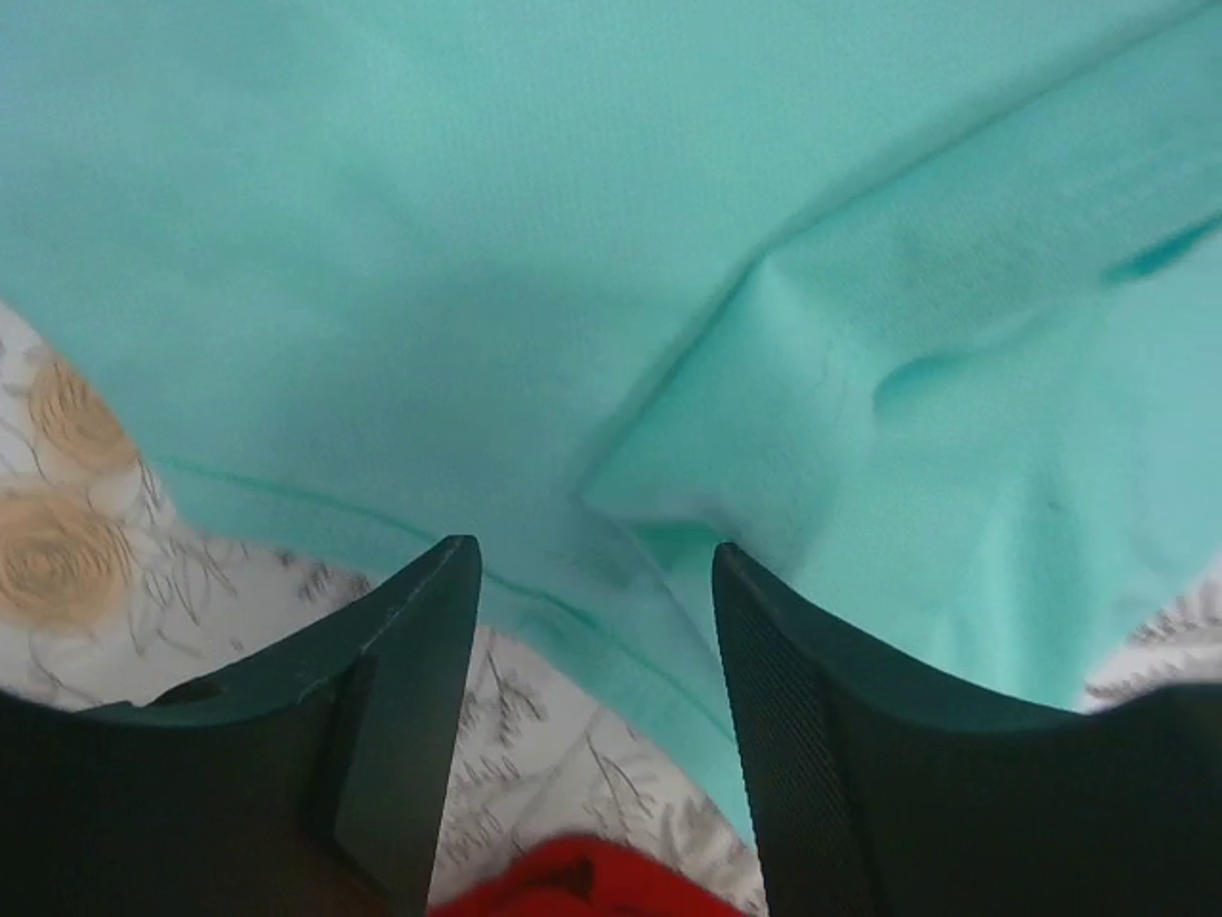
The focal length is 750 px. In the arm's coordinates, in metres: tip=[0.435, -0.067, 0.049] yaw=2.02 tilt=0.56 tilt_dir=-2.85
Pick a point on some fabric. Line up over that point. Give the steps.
Fabric: at (604, 291)
Going straight down, the gripper lands at: (579, 510)
Error right in the picture ≈ 0.005 m
Error up in the picture ≈ 0.050 m
Picture right, in the arm's axes = (cos(yaw), sin(yaw)) = (cos(2.02), sin(2.02)) = (-0.434, 0.901)
Picture up, in the arm's axes = (-sin(yaw), cos(yaw)) = (-0.901, -0.434)
Move = error right × picture right + error up × picture up = 0.005 × (-0.434, 0.901) + 0.050 × (-0.901, -0.434) = (-0.047, -0.017) m
New position = tip + move = (0.435, -0.067) + (-0.047, -0.017) = (0.388, -0.084) m
Distance to move = √((-0.047)² + (-0.017)²) = 0.050 m
Lined up before the move (within 0.02 m)? 0.050 ≥ 0.02, so no
